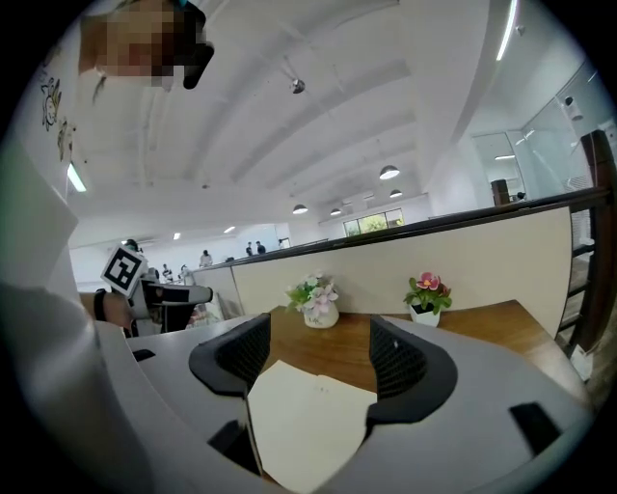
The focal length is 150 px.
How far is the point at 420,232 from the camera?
0.375 meters

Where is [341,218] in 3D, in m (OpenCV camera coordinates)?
(1.134, -1.097, 6.157)

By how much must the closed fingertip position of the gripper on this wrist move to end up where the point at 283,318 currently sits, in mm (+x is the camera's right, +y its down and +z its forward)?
(-131, 276, 482)

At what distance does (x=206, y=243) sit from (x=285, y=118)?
4531 mm

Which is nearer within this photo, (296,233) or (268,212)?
(268,212)

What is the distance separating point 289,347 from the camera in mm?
390

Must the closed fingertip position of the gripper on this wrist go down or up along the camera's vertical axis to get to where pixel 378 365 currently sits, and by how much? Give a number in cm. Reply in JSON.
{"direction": "down", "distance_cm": 1.9}

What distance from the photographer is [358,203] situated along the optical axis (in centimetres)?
582.7

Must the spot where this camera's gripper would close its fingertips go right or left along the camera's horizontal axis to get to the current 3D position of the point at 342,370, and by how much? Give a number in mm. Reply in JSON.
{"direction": "right", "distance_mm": 70}

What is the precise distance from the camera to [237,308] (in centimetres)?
107.9

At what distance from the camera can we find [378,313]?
0.466 m

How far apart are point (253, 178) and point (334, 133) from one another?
9.050 feet

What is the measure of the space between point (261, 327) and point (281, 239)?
5.538 m

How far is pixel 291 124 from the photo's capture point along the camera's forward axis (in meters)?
2.734

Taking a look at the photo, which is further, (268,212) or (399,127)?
(268,212)

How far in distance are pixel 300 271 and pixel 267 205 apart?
4802 millimetres

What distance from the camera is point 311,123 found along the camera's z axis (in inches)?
109.99

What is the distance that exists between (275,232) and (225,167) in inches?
112.90

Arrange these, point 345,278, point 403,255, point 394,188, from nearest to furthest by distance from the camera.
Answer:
point 403,255
point 345,278
point 394,188

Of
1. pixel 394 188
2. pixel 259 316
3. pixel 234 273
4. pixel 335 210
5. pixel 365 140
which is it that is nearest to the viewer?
pixel 259 316

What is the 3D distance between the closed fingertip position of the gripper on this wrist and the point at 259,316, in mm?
36

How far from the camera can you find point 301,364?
31.4 centimetres

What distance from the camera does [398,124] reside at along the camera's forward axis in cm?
285.0

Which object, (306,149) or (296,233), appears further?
(296,233)

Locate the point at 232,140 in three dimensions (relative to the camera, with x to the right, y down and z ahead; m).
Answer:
(-1.847, -2.315, 2.583)

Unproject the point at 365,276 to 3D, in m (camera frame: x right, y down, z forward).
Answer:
(0.174, 0.112, 0.481)

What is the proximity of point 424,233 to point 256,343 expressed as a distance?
0.471 meters
